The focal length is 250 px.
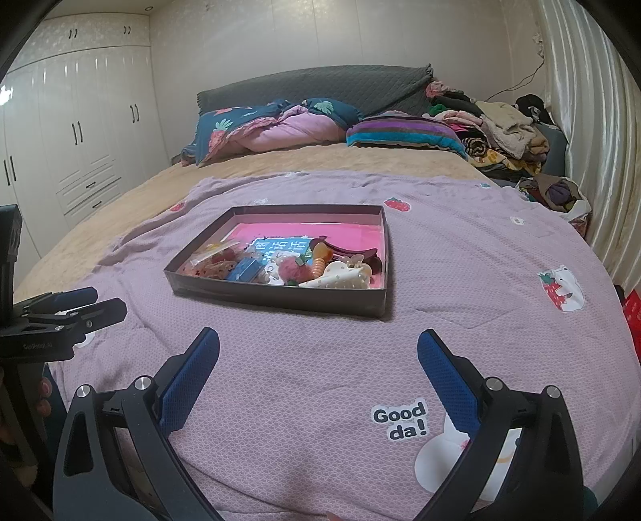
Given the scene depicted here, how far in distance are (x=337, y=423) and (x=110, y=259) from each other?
0.560 metres

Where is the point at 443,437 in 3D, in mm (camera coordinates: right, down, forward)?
(102, 141, 143)

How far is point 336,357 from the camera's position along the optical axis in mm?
225

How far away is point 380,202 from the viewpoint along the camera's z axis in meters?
0.507

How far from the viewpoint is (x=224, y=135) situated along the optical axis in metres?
1.174

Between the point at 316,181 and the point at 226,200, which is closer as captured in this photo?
the point at 226,200

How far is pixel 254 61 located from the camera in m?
1.704

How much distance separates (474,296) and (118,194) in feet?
9.016

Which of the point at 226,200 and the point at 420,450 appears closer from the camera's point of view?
the point at 420,450

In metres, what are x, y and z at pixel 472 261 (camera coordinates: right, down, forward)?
(0.227, -0.004, 0.311)

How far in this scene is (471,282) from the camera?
27.8 cm

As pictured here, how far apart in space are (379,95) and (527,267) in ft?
6.384

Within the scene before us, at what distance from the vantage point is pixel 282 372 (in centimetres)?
21.6

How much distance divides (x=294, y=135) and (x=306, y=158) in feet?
1.142

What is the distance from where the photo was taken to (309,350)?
23.3cm

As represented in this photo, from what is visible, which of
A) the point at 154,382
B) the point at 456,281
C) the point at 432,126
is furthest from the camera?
the point at 432,126

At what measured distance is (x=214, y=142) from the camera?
1.203 metres
